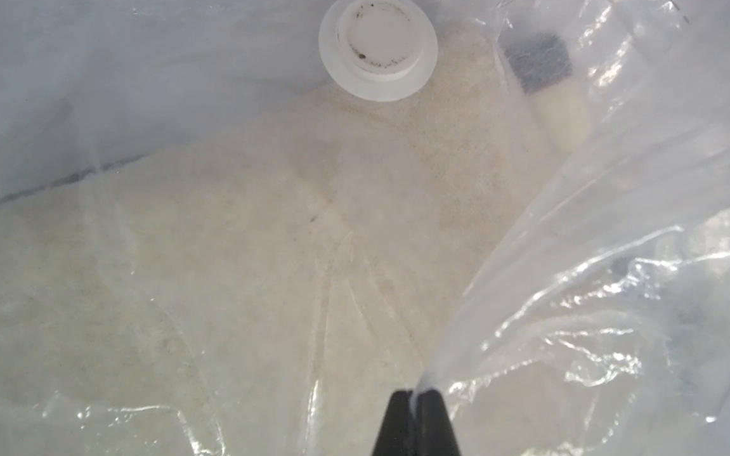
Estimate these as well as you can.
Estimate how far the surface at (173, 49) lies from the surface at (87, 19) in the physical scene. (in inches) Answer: The distance is about 2 inches.
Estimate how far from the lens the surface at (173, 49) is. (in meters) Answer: Somewhere near 0.29 meters.
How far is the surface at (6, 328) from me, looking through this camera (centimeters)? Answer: It's roughly 27 centimeters from the lens.
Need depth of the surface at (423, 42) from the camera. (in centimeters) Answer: The camera is 27 centimeters from the surface at (423, 42).
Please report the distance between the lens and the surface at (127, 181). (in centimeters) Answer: It's about 28 centimeters away.
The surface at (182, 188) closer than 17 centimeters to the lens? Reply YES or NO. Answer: NO
